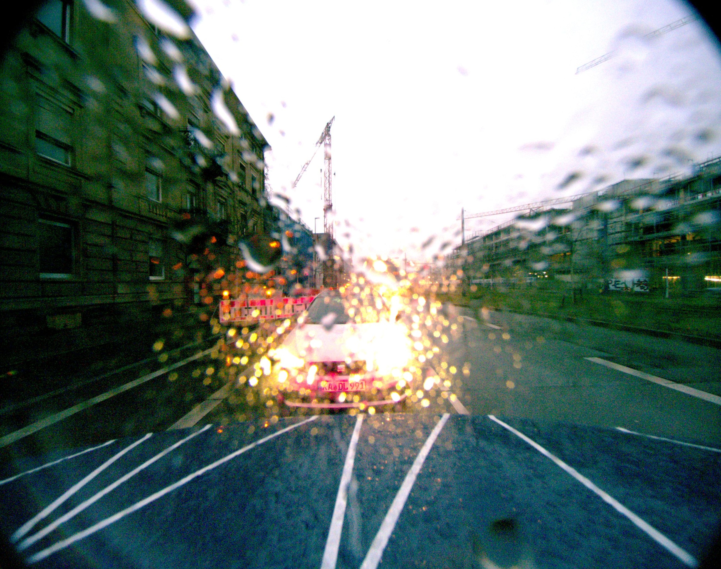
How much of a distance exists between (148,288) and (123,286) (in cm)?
109

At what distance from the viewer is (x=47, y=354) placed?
5.99 metres

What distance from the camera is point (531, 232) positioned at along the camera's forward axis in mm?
67658

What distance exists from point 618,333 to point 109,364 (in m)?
12.9

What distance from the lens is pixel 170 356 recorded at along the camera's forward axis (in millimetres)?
6360

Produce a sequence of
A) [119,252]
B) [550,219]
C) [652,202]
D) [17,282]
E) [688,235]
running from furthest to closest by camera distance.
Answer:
[550,219]
[652,202]
[688,235]
[119,252]
[17,282]

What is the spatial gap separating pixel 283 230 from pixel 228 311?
51.3 feet

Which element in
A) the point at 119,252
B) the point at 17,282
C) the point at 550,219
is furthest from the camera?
the point at 550,219

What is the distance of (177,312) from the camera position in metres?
12.5

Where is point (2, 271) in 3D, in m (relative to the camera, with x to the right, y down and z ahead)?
(-9.44, -0.41, 6.65)

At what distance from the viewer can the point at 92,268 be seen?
8815 millimetres

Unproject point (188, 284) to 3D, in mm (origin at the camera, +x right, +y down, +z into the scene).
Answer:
(-9966, -172, 14522)

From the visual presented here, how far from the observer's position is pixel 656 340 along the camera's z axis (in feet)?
20.2

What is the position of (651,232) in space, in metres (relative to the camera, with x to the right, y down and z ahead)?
(51.33, -9.62, 44.81)

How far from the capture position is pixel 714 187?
36943mm

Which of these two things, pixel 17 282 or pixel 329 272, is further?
pixel 329 272

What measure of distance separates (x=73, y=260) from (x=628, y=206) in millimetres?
68752

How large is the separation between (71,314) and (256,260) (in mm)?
14401

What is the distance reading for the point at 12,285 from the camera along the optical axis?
683 cm

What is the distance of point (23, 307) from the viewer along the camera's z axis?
7.03 meters

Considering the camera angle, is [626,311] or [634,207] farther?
[634,207]

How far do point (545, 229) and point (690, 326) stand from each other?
244ft

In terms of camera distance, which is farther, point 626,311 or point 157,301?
point 626,311
